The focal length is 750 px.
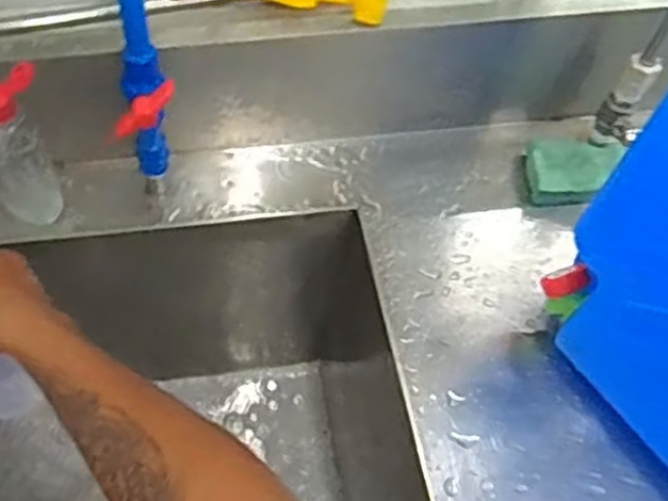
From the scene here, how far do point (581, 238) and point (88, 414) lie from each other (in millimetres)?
412

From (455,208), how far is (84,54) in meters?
0.39

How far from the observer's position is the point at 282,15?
695 mm

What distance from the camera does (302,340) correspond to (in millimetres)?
1014

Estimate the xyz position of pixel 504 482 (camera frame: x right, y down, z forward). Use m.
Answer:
(0.141, 0.196, 0.643)

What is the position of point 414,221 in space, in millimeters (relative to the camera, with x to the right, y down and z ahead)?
(78, -28, 778)

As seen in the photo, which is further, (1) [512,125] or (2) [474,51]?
(1) [512,125]

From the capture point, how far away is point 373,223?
76.7cm

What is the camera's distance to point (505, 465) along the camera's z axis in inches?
25.55

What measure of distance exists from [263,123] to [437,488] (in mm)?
389

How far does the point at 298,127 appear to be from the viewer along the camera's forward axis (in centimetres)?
79.1

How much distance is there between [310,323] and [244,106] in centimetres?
33.0

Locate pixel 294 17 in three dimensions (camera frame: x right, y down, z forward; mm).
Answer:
(-39, -210, 698)

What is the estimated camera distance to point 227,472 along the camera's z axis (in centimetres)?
36.5

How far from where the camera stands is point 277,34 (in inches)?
27.41

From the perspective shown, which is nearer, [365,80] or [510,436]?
[510,436]

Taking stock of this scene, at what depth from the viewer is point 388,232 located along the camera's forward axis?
0.76 m

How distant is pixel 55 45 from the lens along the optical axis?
2.127ft

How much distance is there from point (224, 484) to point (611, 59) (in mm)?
634

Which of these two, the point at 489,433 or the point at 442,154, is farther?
the point at 442,154

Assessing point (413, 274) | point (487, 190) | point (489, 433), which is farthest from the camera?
point (487, 190)

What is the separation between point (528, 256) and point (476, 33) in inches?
8.82

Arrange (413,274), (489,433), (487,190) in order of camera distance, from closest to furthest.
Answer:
(489,433) → (413,274) → (487,190)
